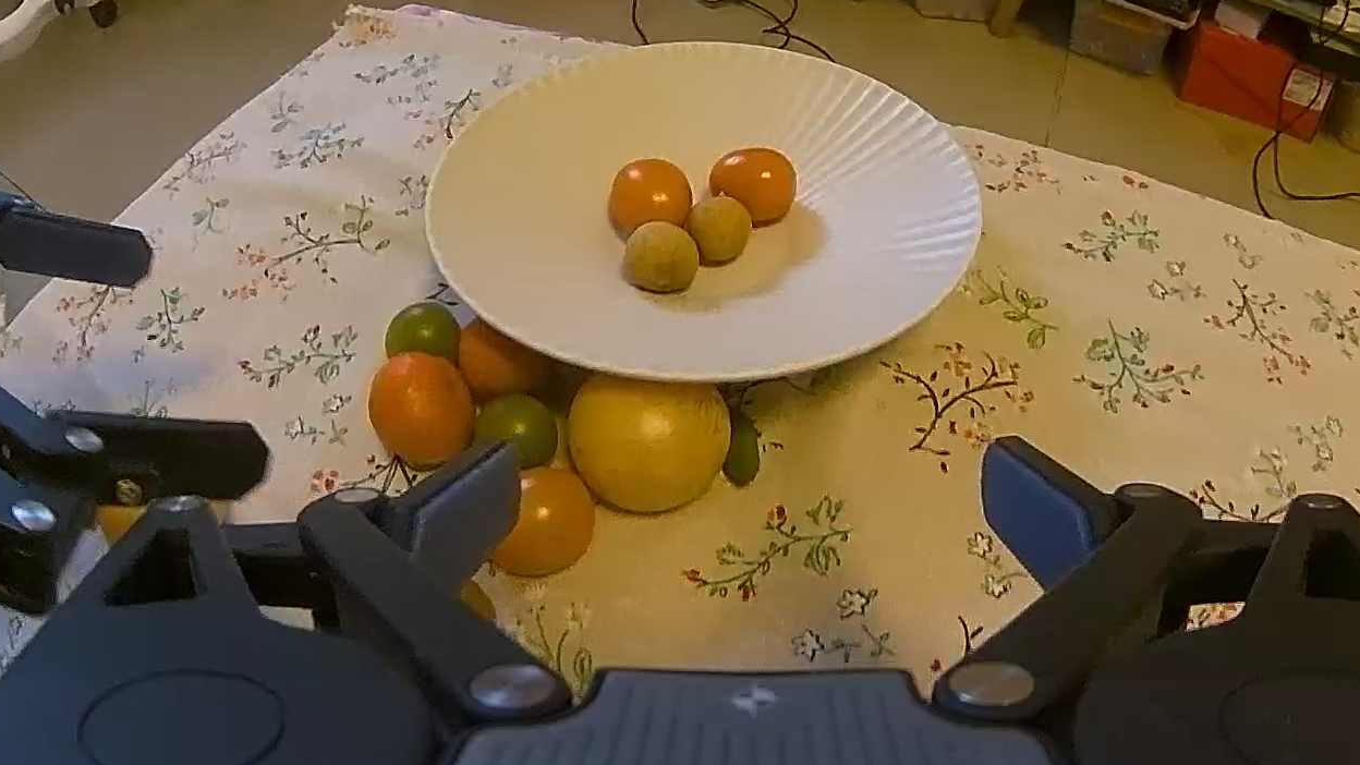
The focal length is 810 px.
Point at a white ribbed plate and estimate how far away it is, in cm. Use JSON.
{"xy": [881, 231], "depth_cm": 30.9}
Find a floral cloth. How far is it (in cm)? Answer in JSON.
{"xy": [1148, 329], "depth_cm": 29.9}
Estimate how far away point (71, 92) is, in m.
1.085
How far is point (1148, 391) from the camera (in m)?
0.279
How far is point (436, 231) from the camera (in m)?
0.274
